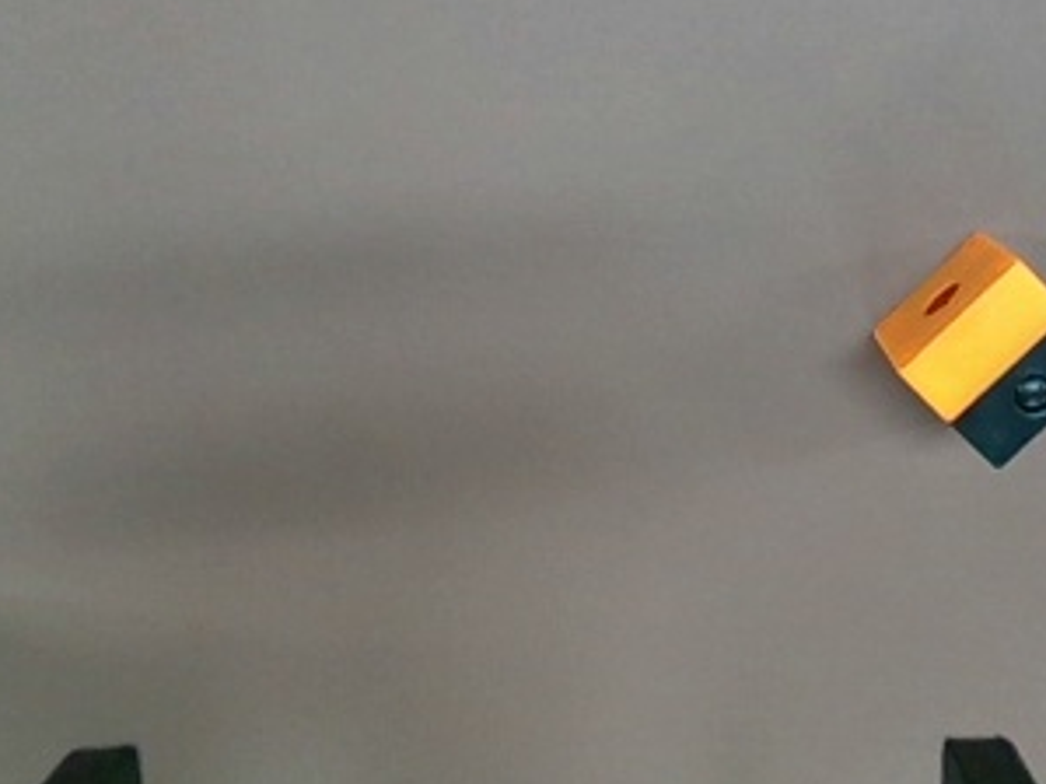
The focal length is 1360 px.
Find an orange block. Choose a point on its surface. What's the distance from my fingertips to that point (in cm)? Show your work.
Where the fingertips would meet: pixel (544, 764), depth ~ 16.4 cm
Orange block: pixel (981, 309), depth ~ 58.7 cm
Ahead = object depth - fingertip depth = 58.7 - 16.4 = 42.3 cm
Right of the fingertips ~ 16.1 cm
Down from the fingertips ~ -4.3 cm
Straight-line distance = sqrt(ahead**2 + right**2 + down**2) = sqrt(42.3**2 + 16.1**2 + (-4.3)**2) = 45.5 cm
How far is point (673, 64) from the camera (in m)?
0.637
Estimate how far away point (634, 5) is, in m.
0.631
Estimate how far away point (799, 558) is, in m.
0.687
